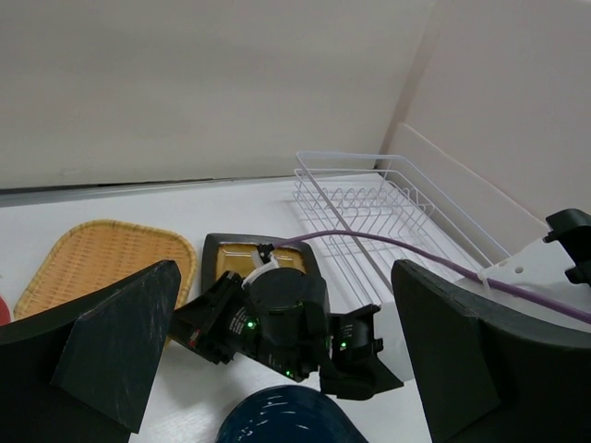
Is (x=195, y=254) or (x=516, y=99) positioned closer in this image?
(x=195, y=254)

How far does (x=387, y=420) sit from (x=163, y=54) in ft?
2.162

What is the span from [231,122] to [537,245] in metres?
0.609

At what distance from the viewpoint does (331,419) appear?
16.45 inches

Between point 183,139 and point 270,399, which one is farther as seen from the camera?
point 183,139

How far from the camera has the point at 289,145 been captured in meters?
0.869

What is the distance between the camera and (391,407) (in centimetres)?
49.4

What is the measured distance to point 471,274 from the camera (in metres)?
0.320

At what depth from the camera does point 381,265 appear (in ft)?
2.399

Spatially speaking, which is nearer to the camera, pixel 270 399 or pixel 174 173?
pixel 270 399

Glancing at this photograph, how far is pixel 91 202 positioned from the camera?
63.4 cm

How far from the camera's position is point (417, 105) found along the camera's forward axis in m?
0.959

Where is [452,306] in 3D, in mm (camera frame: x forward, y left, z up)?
(94, -40, -21)

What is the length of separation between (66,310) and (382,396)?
19.59 inches

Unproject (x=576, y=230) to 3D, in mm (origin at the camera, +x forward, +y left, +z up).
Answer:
(286, -223, -3)

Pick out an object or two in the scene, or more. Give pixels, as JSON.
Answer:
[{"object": "purple cable", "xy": [369, 236]}]

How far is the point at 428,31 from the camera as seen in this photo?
0.873 m

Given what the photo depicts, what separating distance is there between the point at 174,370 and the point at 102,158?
42.0 centimetres
